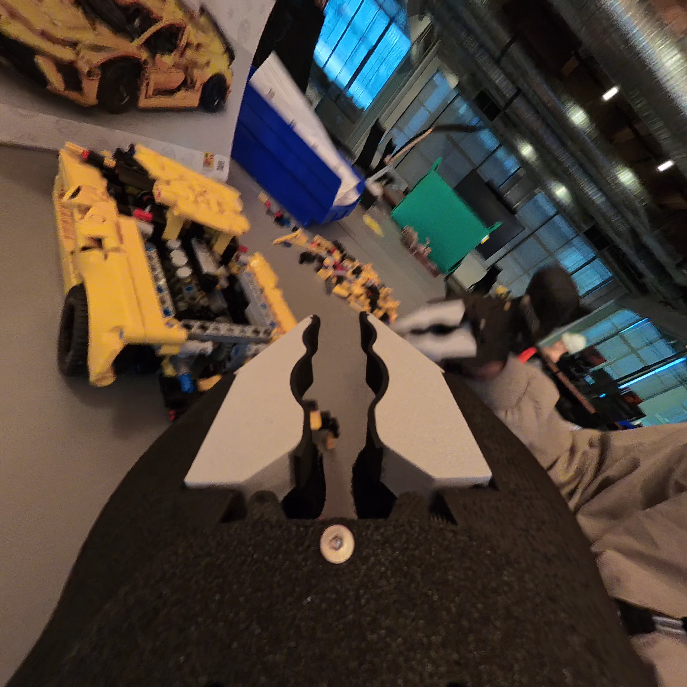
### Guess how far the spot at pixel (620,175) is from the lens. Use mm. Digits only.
3961

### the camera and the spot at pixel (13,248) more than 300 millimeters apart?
no

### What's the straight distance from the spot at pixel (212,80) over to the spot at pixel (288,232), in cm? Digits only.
17.8

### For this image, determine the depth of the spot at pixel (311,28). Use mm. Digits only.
1201

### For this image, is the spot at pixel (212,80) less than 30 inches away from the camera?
yes

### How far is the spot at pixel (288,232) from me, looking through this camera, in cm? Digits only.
43.1

